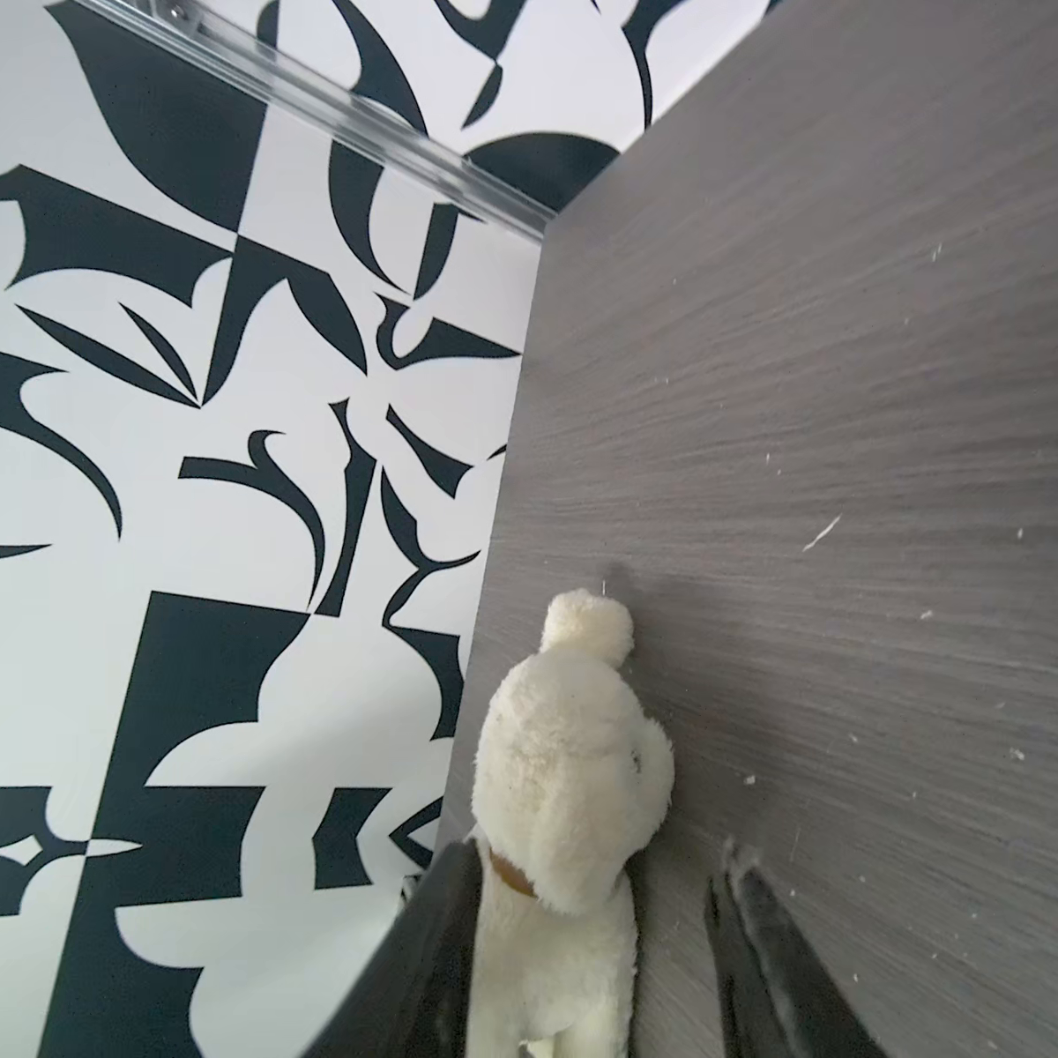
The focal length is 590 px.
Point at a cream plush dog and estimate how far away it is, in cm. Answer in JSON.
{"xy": [575, 758], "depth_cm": 27.2}
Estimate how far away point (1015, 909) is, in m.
0.190
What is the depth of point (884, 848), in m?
0.229
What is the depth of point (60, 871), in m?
0.497
